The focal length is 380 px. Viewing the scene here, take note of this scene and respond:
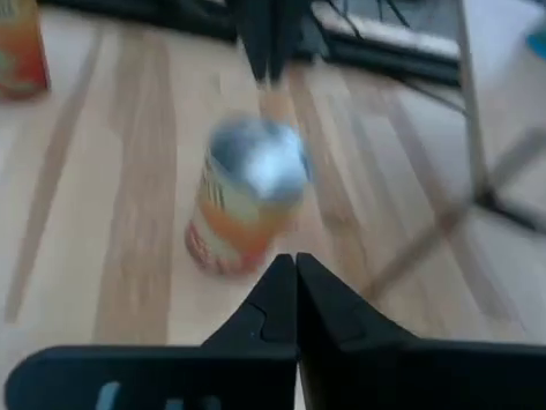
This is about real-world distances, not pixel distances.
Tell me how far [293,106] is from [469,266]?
252mm

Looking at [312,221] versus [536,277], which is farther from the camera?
[536,277]

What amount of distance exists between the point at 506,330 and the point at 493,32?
0.861ft

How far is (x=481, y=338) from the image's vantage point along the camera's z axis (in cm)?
31.7

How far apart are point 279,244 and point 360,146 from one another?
0.604 feet

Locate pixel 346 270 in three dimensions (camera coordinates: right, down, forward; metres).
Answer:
(0.062, 0.055, 0.319)

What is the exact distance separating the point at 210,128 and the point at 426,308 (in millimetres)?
260

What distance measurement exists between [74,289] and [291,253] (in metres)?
0.165

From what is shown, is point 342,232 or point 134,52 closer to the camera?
point 342,232

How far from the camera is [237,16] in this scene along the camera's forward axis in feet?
0.624

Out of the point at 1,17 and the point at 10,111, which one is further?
the point at 10,111

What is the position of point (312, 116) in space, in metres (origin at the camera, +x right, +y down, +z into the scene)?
(0.045, -0.104, 0.446)

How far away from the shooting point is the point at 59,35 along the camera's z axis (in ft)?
1.325

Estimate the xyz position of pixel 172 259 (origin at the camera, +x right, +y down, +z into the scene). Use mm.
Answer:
(-75, 41, 276)

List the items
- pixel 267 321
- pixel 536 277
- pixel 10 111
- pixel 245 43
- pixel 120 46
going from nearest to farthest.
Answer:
pixel 267 321
pixel 245 43
pixel 10 111
pixel 536 277
pixel 120 46

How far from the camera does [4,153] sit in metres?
0.288

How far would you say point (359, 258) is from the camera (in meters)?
0.332

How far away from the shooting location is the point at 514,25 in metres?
0.379

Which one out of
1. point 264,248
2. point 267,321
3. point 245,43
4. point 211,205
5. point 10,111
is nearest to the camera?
point 267,321

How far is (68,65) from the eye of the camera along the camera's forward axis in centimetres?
37.7

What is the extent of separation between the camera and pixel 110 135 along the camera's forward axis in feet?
1.096

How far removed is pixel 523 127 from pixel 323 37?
1.195 ft

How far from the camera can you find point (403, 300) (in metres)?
0.317
